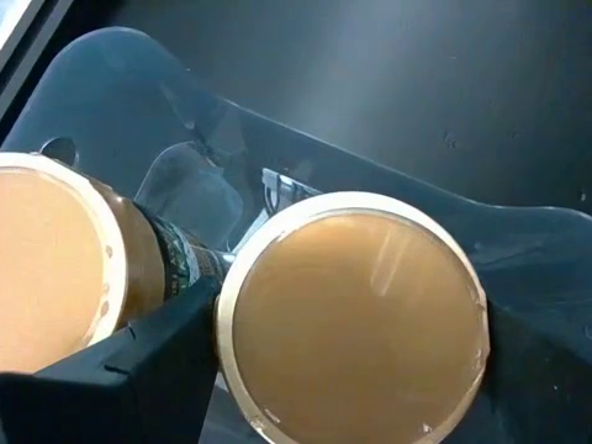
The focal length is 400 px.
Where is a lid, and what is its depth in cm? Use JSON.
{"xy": [352, 315], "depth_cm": 8.8}
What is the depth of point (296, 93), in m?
0.221
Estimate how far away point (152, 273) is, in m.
0.097
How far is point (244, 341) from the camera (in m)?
0.086
